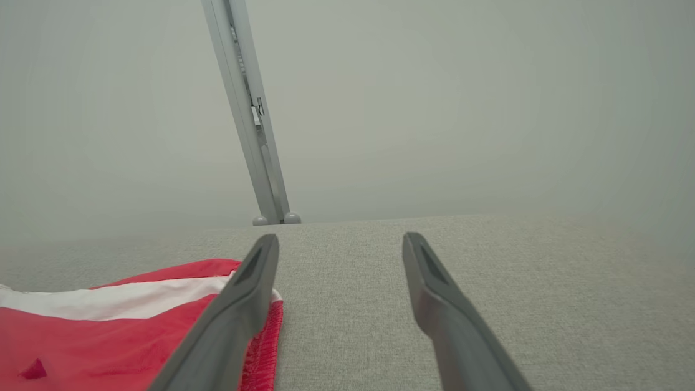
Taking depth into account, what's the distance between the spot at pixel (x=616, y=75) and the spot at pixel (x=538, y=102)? I'd say 12.9 cm.
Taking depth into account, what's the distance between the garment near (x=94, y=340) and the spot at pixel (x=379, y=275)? I'd say 22.6 cm.
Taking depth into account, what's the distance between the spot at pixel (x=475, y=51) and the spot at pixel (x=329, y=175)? I'd say 35.4 cm.
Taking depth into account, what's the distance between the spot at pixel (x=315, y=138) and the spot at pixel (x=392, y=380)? I'd say 52.3 cm.
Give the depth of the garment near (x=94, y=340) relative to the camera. 19.6 cm, roughly.
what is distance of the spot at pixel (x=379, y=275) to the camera Its depth is about 28.7 cm.
